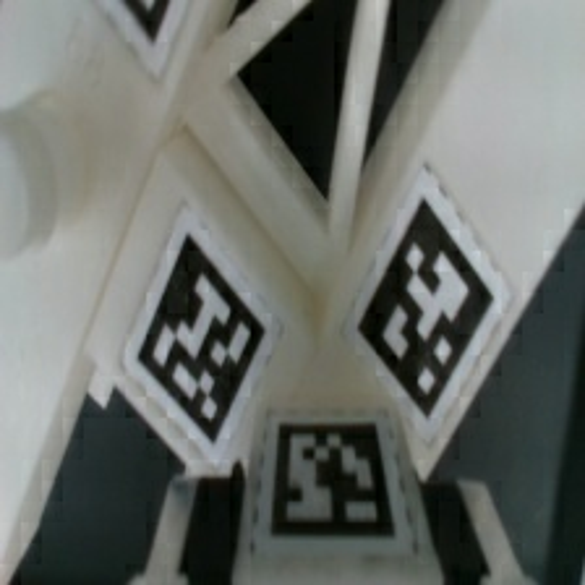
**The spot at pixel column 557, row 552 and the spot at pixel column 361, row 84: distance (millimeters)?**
189 millimeters

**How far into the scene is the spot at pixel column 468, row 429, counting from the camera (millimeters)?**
190 millimeters

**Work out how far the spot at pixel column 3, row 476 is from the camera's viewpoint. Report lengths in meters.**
0.103 meters

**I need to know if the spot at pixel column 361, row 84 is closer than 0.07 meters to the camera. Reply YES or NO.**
NO

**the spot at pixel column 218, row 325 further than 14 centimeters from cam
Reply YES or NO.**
NO

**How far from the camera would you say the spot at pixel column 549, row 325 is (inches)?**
7.1 inches

